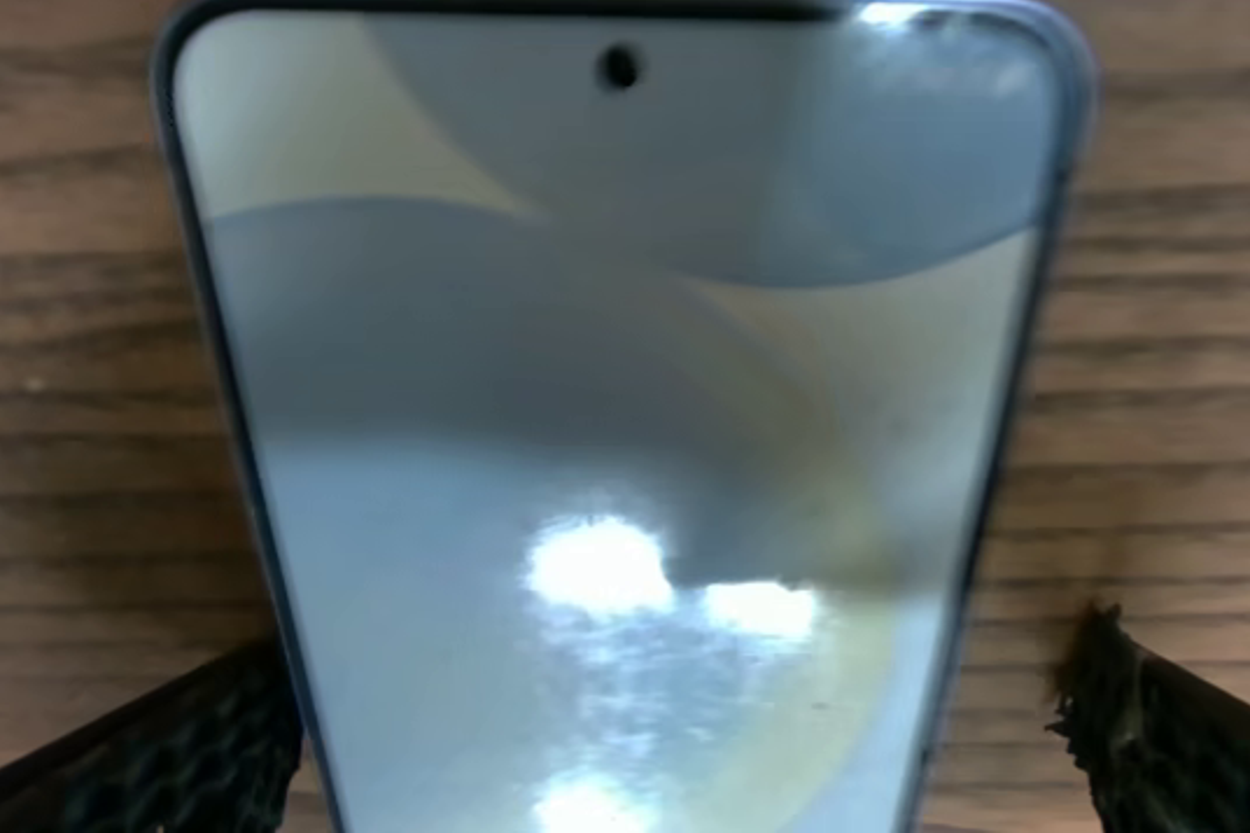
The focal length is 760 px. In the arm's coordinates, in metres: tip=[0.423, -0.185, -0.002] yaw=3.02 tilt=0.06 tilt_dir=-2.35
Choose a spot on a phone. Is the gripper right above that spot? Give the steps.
Phone: pixel (623, 246)
Spot straight below the gripper: (657, 682)
Offset right in the picture ≈ -0.003 m
Offset up in the picture ≈ 0.056 m
Picture right, in the arm's axes = (cos(yaw), sin(yaw)) = (cos(3.02), sin(3.02)) = (-0.993, 0.121)
Picture up, in the arm's axes = (-sin(yaw), cos(yaw)) = (-0.121, -0.993)
Move = offset right * picture right + offset up * picture up = -0.003 * (-0.993, 0.121) + 0.056 * (-0.121, -0.993) = (-0.004, -0.056) m
Target = tip + move = (0.423, -0.185) + (-0.004, -0.056) = (0.419, -0.241) m
Distance to move = sqrt((-0.004)^2 + (-0.056)^2) = 0.056 m
Lined up (within 0.02 m)? 0.056 >= 0.02, so no
